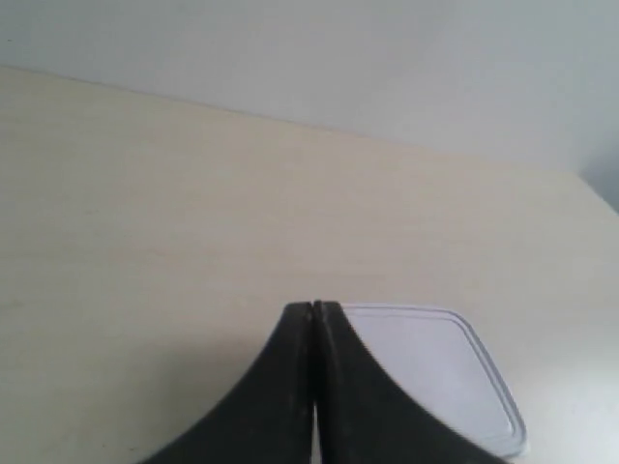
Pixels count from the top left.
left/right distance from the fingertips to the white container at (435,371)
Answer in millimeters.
It comes to 122 mm to the right.
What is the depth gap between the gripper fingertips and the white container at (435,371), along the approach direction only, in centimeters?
27.7 cm forward.
